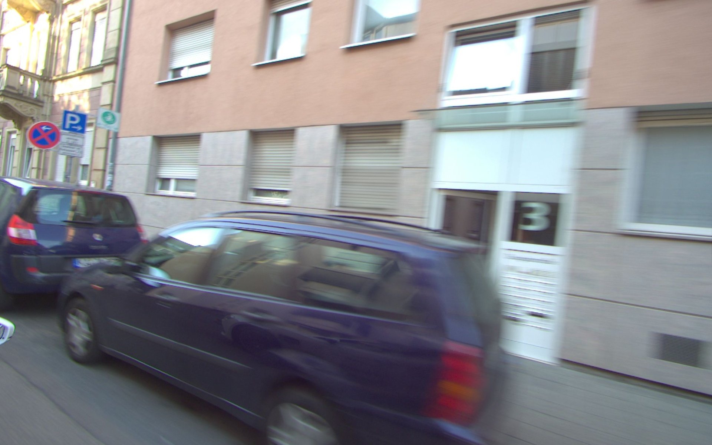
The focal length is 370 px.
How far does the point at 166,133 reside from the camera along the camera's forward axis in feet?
29.5

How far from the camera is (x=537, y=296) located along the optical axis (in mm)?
4739

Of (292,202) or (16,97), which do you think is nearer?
(292,202)

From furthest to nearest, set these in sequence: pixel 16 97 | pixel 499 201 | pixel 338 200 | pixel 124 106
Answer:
pixel 16 97 > pixel 124 106 > pixel 338 200 > pixel 499 201

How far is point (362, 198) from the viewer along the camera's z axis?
6.34 meters

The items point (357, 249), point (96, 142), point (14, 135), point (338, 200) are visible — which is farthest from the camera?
point (14, 135)

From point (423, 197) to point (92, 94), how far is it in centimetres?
1155

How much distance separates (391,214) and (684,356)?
150 inches

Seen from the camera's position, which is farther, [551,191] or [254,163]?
[254,163]

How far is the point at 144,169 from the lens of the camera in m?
9.40

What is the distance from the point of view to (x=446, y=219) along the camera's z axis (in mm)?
6604

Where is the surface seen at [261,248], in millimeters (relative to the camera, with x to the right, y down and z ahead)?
(-735, 117, 2817)

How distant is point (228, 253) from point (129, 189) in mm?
8766

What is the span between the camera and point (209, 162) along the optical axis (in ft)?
26.5

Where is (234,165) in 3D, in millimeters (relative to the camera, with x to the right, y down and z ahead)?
(-2574, -1355, 7643)

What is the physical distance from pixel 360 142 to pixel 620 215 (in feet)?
12.8

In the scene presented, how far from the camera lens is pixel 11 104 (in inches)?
476

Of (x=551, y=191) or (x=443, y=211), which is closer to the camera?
(x=551, y=191)

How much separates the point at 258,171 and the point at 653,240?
6543 millimetres

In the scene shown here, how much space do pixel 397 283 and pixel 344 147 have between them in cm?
395

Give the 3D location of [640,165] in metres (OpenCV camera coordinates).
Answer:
(3.42, -0.77, 4.41)

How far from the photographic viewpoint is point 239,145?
7607 millimetres

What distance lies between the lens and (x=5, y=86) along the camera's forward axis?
11.9 meters
